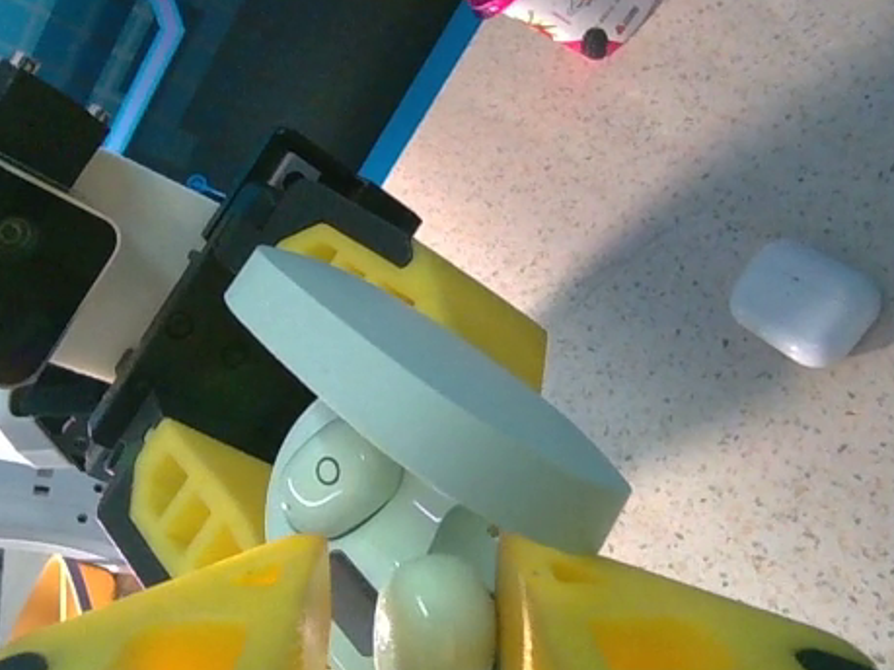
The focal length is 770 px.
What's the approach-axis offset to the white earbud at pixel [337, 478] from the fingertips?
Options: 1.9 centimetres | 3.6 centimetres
1.9 centimetres
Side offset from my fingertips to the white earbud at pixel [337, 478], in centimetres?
Left by 1.1 centimetres
